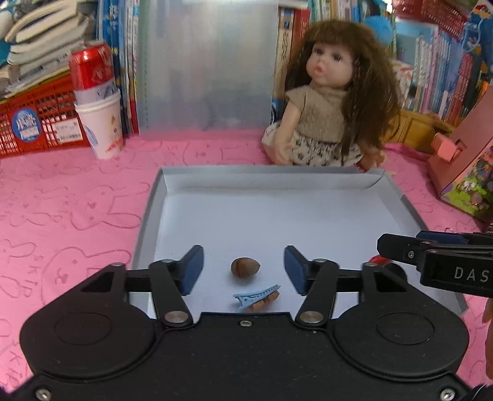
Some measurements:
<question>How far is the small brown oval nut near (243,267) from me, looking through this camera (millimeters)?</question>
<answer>Approx. 183 mm.</answer>
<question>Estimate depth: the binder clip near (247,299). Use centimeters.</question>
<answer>Approx. 16.4 cm.</answer>
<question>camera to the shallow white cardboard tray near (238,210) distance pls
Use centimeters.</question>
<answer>Approx. 25.2 cm.</answer>
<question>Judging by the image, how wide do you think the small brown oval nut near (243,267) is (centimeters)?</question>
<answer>Approx. 2.4 cm.</answer>
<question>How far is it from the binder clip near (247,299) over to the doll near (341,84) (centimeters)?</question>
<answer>Approx. 28.2 cm.</answer>
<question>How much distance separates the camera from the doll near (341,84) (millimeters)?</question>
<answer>Approx. 266 mm.</answer>
